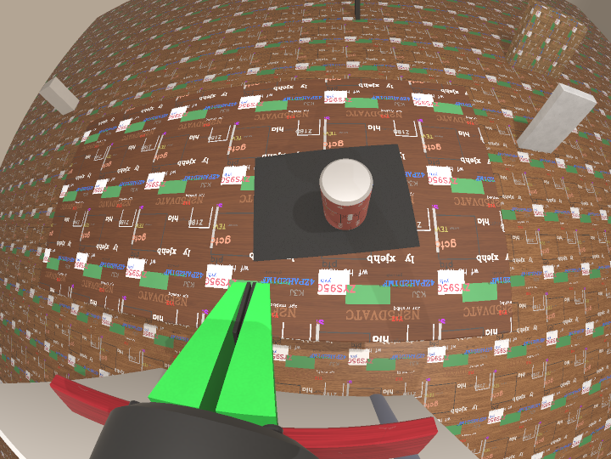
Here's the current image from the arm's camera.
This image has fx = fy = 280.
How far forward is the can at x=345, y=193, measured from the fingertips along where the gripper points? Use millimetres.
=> That'd be 247 mm.
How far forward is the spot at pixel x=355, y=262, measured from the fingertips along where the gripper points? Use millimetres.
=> That'd be 278 mm.
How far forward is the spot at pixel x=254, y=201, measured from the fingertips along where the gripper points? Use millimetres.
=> That'd be 374 mm.
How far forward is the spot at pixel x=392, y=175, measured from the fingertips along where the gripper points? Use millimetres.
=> That'd be 378 mm.
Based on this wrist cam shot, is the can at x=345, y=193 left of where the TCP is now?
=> nope
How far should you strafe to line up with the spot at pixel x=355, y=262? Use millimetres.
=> Best guess: 107 mm to the right.
